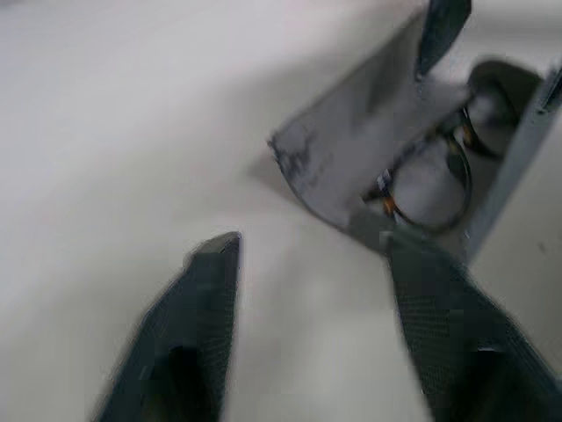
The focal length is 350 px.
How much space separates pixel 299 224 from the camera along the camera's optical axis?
183 mm

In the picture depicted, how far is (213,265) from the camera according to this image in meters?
0.076

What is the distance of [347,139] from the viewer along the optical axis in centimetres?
20.7

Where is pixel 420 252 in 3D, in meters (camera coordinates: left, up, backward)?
(-0.033, -0.010, -0.082)

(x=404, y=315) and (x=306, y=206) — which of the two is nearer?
(x=404, y=315)

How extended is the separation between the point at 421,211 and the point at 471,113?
0.085 metres

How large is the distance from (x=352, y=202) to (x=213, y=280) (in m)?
0.128

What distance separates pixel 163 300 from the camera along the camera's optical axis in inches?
2.68

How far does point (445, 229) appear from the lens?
175mm

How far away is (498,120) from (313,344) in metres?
0.184

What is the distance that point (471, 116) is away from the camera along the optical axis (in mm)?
217

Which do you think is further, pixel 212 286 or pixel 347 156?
pixel 347 156

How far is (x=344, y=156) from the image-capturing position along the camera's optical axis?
8.03 inches

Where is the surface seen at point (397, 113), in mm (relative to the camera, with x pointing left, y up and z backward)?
(-75, 63, -222)

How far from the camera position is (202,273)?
0.073 metres

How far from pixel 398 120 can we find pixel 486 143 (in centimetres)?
5.3

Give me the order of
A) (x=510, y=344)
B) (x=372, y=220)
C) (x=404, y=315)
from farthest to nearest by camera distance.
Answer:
(x=372, y=220) → (x=404, y=315) → (x=510, y=344)

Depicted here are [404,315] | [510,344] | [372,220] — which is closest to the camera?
[510,344]

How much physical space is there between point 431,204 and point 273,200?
0.085 metres

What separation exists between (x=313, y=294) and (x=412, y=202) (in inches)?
3.07

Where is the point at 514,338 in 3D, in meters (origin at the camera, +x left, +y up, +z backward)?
(-0.042, -0.023, -0.062)

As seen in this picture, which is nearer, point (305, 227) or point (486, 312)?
point (486, 312)

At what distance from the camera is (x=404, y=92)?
0.749 feet
